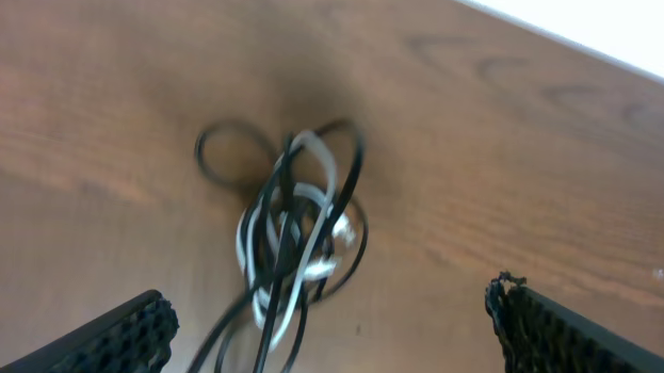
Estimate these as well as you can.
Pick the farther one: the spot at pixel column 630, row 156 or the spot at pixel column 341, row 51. spot at pixel column 630, row 156
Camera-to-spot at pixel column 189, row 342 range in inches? 10.3
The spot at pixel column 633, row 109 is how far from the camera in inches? 18.9
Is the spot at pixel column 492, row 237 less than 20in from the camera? Yes.
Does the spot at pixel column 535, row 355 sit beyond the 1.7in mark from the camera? Yes.
